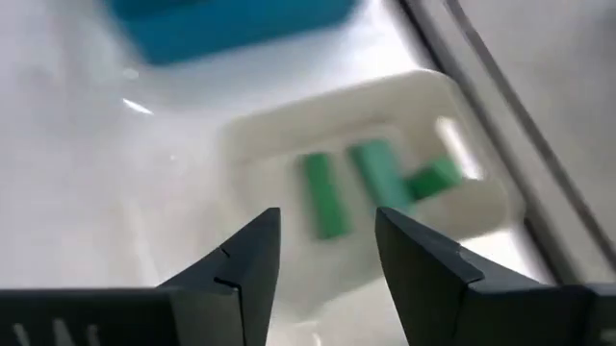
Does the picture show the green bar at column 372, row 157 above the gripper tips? yes
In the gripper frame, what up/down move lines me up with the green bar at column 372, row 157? 28 millimetres down
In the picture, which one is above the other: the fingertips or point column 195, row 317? the fingertips
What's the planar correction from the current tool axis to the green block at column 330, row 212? 10 millimetres to the right / 69 millimetres down
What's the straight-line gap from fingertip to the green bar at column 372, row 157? 171 millimetres
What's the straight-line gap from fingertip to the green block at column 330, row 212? 155 millimetres
